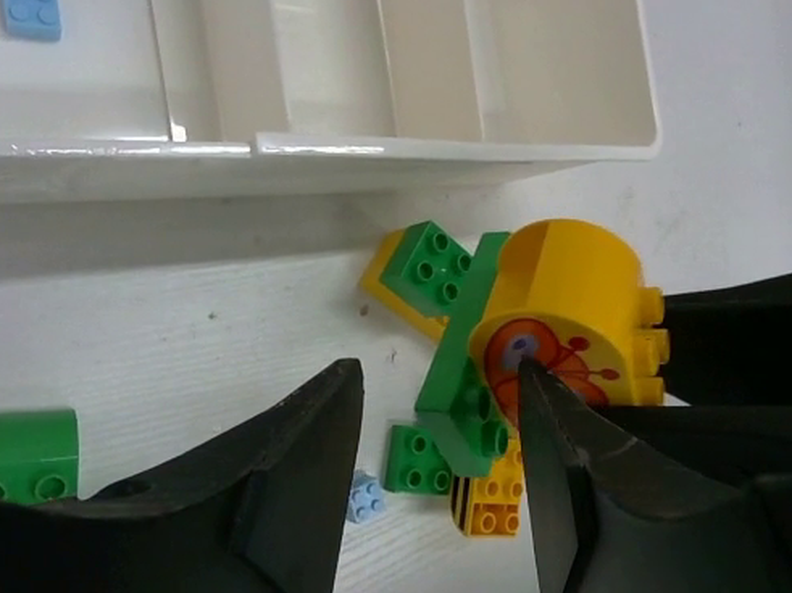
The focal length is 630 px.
What is the remaining forward travel for the fingers to reach the white tray at column 270, row 50?
119 mm

How far is the green brick at column 428, row 268 from the end of the gripper fingers?
133 mm

How should I move, left or right, to get my gripper in line with the white tray at column 270, row 50?
left

Where's the blue brick at column 29, row 7 relative to the claw, left or right?
left

Determine the axial distance between the fingertips and the blue brick at column 29, row 7.
135 mm

